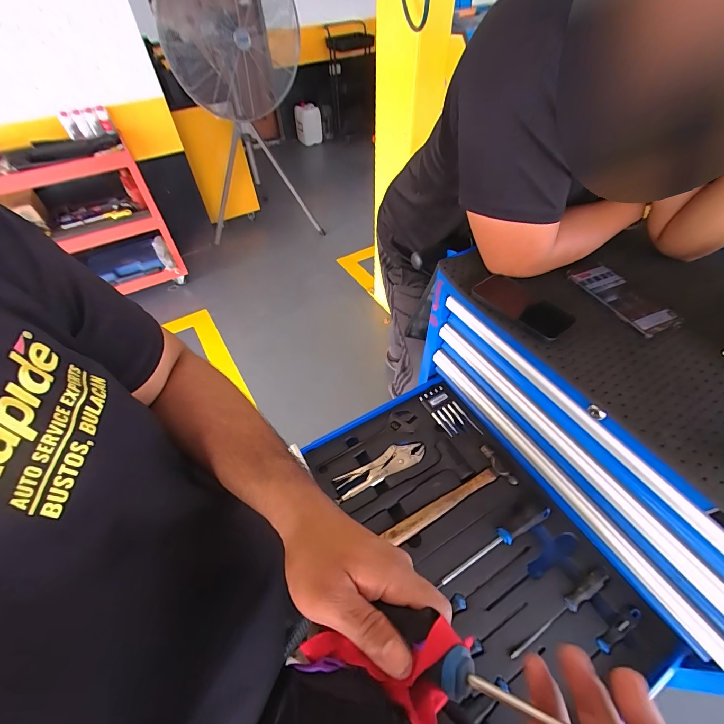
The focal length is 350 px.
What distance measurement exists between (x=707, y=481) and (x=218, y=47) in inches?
113.47

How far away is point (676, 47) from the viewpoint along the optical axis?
0.471m

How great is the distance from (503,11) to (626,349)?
0.483 m

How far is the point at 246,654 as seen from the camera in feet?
0.996

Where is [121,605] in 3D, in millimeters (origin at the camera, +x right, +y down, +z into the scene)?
(-143, 145, 207)

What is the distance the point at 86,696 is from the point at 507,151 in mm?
647

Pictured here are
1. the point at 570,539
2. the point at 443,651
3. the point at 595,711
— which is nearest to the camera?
the point at 595,711

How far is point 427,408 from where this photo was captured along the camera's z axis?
809 mm

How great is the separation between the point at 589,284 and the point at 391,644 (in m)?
0.604

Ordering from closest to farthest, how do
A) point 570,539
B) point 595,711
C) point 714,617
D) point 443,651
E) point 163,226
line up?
point 595,711
point 443,651
point 714,617
point 570,539
point 163,226

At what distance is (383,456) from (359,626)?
522 millimetres

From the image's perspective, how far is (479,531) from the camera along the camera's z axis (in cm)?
63.6

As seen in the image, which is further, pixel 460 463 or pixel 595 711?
pixel 460 463

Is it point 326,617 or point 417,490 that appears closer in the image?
point 326,617

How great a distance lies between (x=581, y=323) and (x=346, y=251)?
2.281 m

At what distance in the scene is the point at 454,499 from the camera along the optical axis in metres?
0.671

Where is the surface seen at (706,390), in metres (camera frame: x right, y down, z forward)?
(0.451, 0.038, 0.454)

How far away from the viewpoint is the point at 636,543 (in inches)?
20.88

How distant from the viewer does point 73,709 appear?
6.75 inches

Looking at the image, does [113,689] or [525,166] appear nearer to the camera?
[113,689]

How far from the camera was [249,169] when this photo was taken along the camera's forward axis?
2.477 m

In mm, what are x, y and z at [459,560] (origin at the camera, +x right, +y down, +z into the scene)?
(169, 345, 604)

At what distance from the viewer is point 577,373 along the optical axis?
469 mm
